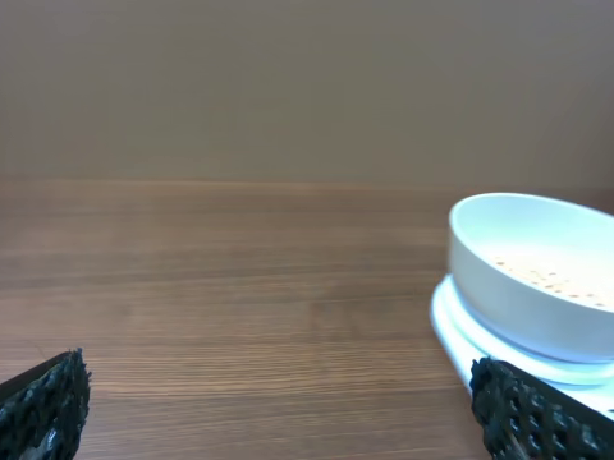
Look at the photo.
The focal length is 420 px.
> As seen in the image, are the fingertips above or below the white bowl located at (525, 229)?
below
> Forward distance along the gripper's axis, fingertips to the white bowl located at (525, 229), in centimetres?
27.6
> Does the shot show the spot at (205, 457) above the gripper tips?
no
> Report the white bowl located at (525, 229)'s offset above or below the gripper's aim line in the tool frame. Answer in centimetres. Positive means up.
-9.5
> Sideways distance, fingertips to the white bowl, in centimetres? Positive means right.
+21.7
